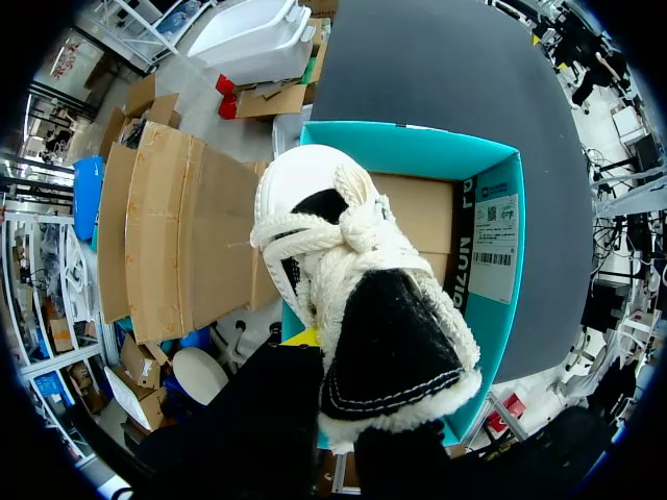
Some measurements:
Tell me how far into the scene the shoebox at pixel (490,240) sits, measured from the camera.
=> 19.9 cm.
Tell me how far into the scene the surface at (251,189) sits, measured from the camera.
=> 72.5 cm.
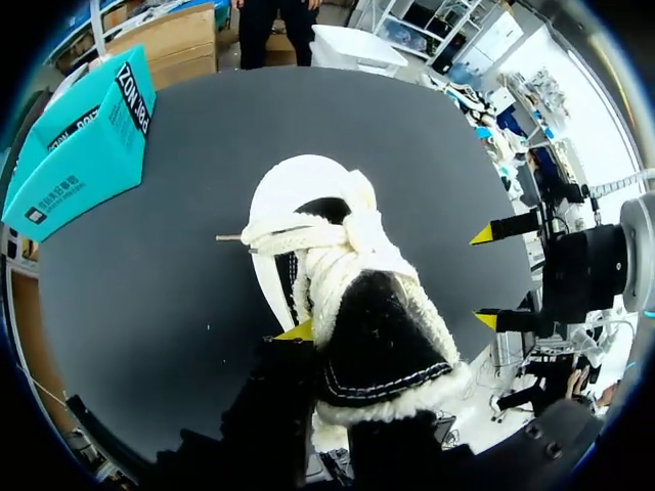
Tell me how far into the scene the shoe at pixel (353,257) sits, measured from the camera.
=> 9.0 cm.
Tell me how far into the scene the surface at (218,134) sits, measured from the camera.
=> 27.7 cm.
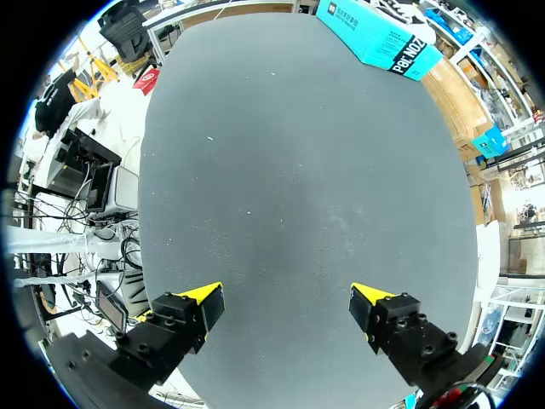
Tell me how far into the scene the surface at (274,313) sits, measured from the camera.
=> 19.1 cm.
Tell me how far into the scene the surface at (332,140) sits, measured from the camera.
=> 22.6 cm.
